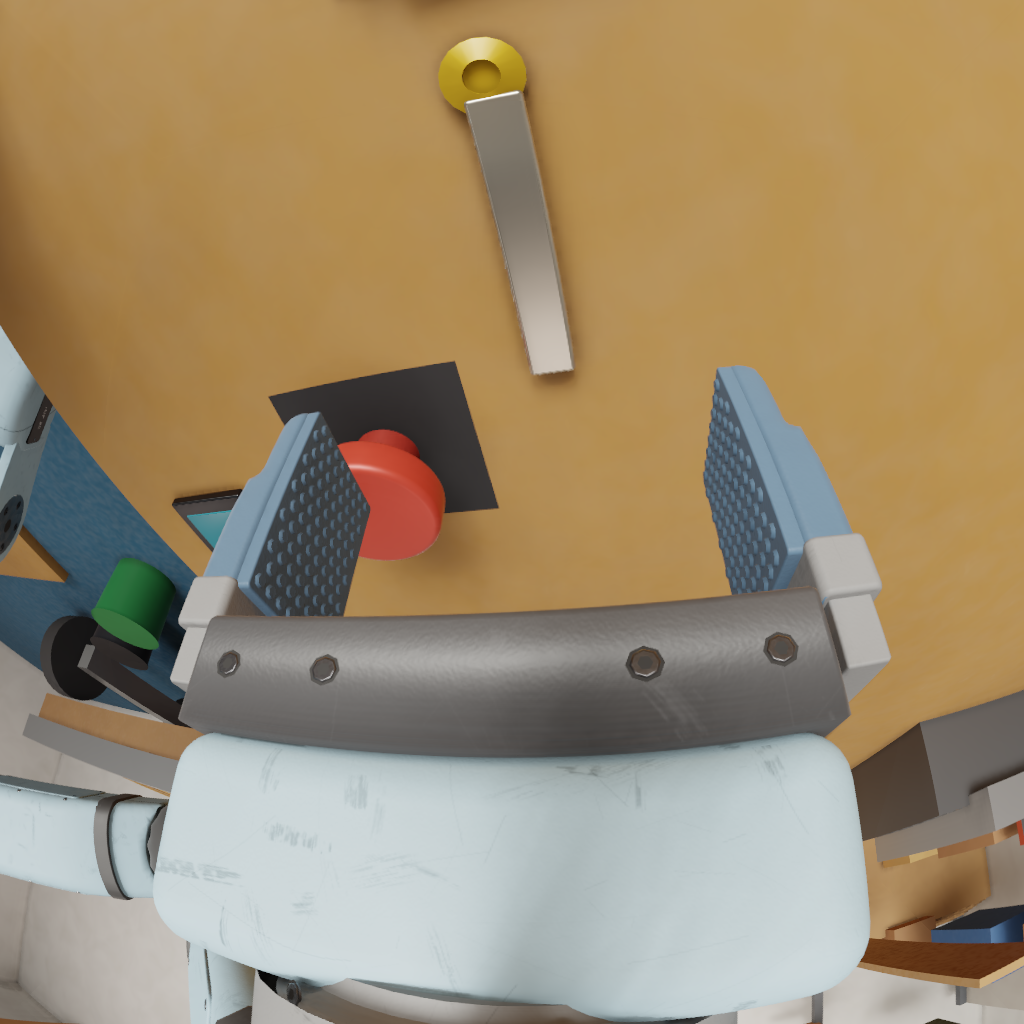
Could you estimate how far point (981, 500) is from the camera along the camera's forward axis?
0.294 meters

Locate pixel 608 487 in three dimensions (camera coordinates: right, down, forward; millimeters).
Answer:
(58, -15, 309)

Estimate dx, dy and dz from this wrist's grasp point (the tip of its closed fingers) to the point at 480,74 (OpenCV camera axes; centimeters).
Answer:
(-1.4, -14.0, 1.1)

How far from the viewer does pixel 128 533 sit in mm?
1869

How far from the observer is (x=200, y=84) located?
0.136 m

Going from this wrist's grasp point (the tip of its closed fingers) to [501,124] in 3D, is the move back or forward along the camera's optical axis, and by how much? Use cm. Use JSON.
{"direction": "forward", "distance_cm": 2.4}

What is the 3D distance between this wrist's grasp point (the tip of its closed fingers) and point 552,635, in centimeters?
7.2

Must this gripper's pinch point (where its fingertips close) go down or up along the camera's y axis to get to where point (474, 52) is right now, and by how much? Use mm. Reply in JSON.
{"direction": "up", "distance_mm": 144}

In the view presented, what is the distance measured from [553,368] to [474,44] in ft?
0.485

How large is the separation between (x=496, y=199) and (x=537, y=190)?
0.016 m

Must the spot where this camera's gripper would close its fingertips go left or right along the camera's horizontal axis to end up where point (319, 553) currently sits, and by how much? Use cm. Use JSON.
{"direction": "left", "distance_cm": 4.8}

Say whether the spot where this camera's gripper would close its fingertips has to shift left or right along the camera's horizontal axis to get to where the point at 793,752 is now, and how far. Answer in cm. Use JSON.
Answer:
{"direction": "right", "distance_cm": 3.0}

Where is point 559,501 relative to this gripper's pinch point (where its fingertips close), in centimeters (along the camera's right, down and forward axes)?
(2.7, 1.1, 19.0)

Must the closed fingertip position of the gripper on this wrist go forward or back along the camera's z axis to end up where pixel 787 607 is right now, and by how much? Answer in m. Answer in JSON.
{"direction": "back", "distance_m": 0.068}

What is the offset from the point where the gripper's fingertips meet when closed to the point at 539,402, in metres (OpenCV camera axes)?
(0.012, -0.039, 0.134)

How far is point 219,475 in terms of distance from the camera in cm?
31.5

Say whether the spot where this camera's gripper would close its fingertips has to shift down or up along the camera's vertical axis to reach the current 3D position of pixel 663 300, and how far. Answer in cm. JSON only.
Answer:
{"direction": "up", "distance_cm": 7.8}

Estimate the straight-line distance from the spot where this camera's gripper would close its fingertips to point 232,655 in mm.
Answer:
84

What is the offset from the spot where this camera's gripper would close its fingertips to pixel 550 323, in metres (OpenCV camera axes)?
(0.015, -0.066, 0.090)
